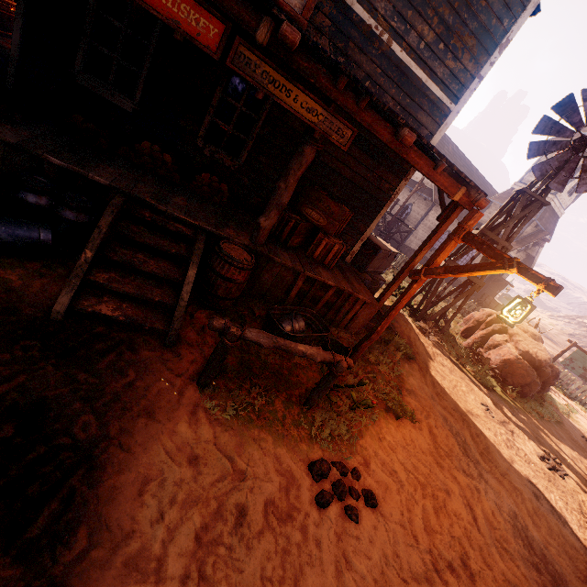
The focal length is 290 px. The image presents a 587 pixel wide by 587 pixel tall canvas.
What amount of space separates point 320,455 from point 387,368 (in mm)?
3263

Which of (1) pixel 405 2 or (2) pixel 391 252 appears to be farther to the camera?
(2) pixel 391 252

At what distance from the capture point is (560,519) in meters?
5.38

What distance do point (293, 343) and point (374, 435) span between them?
217 cm

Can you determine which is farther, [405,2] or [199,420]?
[405,2]

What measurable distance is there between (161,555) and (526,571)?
15.6 feet

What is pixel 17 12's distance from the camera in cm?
419

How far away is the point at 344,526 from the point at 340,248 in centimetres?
463

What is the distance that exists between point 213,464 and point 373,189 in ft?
21.0

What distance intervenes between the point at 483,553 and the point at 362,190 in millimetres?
6602

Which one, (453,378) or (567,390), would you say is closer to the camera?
(453,378)

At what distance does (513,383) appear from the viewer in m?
10.1

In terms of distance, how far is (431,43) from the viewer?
18.2 feet

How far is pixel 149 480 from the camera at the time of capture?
2.44 metres

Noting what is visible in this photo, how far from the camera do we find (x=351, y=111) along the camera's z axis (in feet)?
13.3

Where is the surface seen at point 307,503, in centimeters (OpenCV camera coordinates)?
(14, 214, 299)

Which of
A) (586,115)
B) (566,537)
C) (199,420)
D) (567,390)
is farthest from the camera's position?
(567,390)

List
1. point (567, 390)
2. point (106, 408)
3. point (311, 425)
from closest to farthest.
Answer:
1. point (106, 408)
2. point (311, 425)
3. point (567, 390)

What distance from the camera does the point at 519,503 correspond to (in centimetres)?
505

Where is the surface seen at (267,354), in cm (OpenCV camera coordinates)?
(-41, 95, 457)

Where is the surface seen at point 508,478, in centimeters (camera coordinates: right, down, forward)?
(407, 350, 556)

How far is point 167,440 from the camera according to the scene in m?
2.75

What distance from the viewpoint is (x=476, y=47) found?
18.9 ft
